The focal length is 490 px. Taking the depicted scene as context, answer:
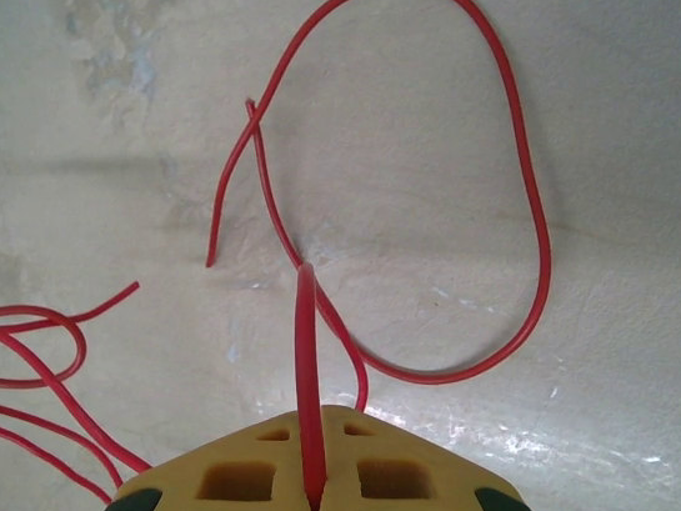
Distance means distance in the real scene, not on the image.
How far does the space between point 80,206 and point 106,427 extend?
117 millimetres

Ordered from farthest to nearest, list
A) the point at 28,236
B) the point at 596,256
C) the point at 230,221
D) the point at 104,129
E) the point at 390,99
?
1. the point at 28,236
2. the point at 104,129
3. the point at 230,221
4. the point at 390,99
5. the point at 596,256

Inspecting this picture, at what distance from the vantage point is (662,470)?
153mm

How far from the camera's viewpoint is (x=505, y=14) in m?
0.16

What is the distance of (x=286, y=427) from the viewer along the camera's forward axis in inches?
3.27

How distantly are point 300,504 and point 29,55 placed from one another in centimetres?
28.0

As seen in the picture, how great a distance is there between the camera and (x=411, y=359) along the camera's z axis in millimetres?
181

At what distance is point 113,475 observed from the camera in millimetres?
250

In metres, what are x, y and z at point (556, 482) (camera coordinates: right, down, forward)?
(0.071, 0.075, 0.165)

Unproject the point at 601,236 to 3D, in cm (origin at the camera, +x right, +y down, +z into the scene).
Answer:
(7.9, -0.6, 15.2)

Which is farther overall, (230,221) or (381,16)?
(230,221)

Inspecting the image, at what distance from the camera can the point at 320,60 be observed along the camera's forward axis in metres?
0.18

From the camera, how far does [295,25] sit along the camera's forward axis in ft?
0.61

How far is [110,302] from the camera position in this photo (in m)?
0.24

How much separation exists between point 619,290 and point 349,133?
0.10 metres

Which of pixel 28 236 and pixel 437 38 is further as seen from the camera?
pixel 28 236

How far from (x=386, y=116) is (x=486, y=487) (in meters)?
0.14
